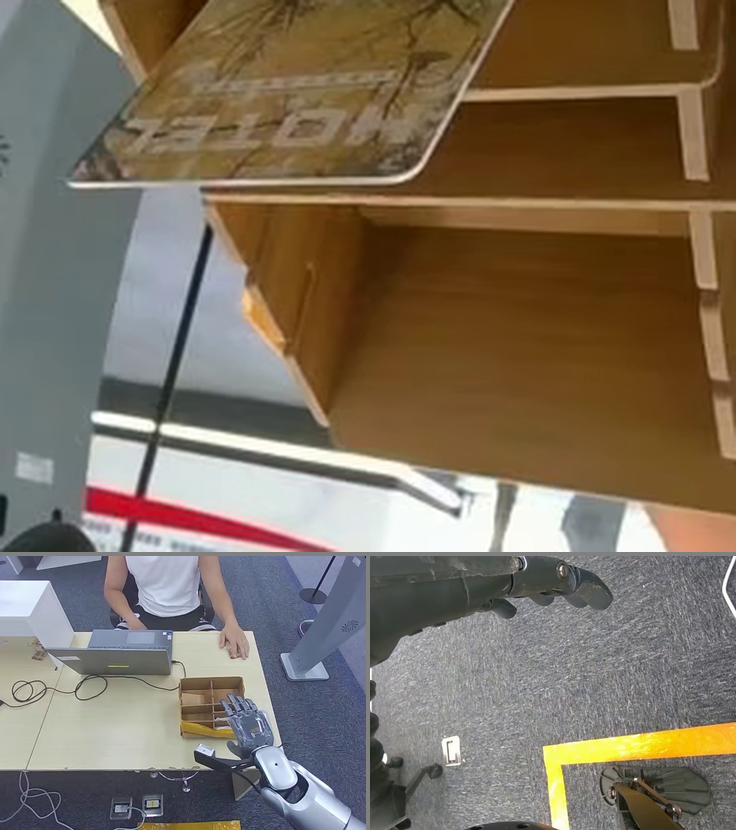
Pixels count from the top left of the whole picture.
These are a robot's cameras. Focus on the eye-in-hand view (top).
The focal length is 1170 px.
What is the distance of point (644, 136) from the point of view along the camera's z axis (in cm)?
23.0

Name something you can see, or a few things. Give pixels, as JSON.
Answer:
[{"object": "card", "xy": [300, 66]}]

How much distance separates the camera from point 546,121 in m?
0.240

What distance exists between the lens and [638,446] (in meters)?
0.288

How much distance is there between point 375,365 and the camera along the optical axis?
31.6 cm

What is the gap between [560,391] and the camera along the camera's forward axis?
30.0 centimetres

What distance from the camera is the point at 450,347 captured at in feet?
1.028

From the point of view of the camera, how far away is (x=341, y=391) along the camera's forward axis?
0.314 m

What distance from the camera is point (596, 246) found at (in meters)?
0.314

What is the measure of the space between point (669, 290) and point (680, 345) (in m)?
0.015

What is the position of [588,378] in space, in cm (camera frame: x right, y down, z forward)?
(5.3, 2.6, 29.9)

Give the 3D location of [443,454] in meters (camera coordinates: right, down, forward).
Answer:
(0.018, 0.046, 0.300)
